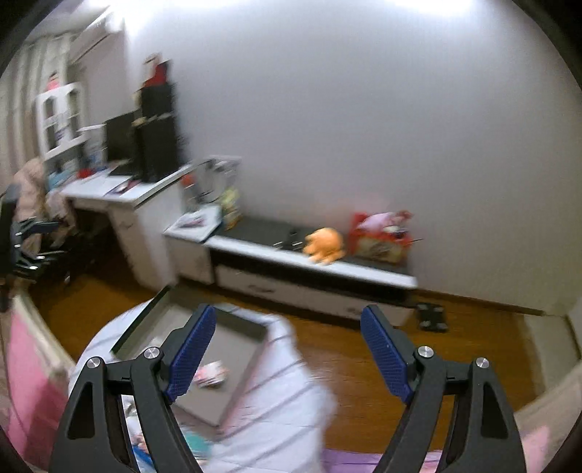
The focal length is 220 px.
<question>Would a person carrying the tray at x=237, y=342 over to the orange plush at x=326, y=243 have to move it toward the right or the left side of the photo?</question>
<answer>right</answer>
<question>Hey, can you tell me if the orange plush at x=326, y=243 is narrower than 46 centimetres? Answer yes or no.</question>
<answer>yes</answer>
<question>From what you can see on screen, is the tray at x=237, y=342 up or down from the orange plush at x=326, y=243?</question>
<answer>down</answer>
